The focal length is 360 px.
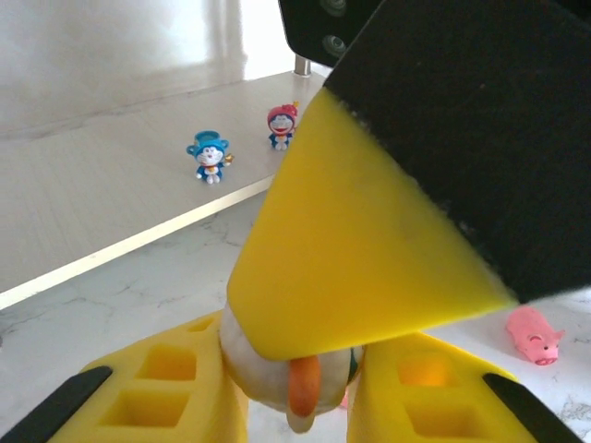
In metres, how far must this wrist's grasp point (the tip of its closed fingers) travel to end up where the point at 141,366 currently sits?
0.041

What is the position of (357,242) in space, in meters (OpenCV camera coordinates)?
(0.008, 0.003, 0.046)

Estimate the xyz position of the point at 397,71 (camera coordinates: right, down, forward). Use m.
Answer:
(0.013, -0.019, 0.046)

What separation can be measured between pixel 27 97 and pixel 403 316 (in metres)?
0.627

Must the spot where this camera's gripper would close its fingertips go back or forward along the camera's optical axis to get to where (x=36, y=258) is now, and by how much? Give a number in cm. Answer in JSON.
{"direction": "forward", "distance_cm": 18.0}

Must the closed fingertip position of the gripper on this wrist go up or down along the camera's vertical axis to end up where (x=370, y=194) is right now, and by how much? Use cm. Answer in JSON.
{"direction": "up", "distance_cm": 3.3}

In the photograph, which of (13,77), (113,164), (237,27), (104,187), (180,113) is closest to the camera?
(104,187)

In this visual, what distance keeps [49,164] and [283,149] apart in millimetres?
237

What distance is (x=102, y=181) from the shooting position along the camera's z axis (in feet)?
1.131

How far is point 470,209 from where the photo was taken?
0.133 feet

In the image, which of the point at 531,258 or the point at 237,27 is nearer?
the point at 531,258

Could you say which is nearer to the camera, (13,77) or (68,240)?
(68,240)

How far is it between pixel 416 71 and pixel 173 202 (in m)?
0.309

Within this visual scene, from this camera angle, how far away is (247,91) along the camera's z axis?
0.493 meters

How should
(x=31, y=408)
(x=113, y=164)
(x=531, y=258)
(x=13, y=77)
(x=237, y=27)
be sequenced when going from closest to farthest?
(x=531, y=258) < (x=31, y=408) < (x=113, y=164) < (x=13, y=77) < (x=237, y=27)

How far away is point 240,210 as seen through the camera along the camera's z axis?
1.375 ft

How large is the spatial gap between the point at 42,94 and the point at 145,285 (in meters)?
0.367

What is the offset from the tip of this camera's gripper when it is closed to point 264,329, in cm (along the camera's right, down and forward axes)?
(-0.6, -1.1, -3.4)

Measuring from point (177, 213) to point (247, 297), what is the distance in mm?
273

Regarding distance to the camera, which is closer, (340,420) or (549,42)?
(549,42)

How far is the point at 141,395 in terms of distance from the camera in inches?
2.28

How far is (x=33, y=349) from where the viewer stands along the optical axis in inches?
11.42

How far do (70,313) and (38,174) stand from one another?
140 millimetres

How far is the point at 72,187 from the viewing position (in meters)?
0.336

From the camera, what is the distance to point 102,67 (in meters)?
0.532

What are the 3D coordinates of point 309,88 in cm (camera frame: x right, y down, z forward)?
(2.2, -18.7, 51.3)

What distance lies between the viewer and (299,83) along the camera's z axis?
20.53 inches
